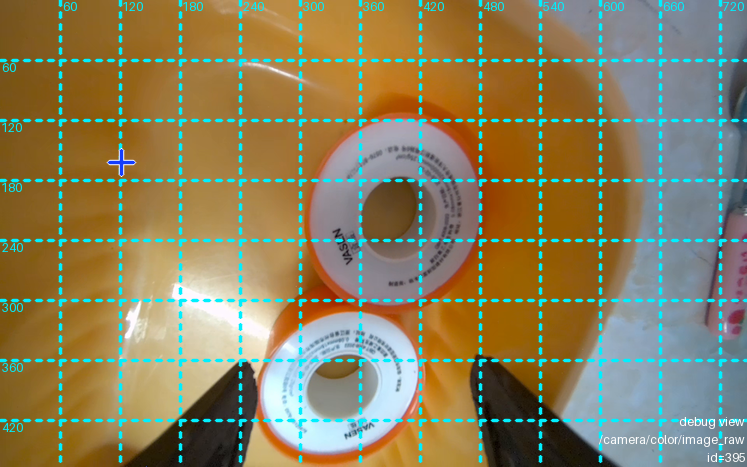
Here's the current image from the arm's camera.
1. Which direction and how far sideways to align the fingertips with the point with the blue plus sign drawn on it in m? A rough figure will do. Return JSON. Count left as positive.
{"left_m": 0.09}
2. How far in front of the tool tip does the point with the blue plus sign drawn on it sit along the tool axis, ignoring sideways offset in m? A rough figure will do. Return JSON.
{"answer_m": 0.03}
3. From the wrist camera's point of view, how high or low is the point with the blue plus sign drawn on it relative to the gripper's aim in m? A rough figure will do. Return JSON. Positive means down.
{"down_m": -0.06}
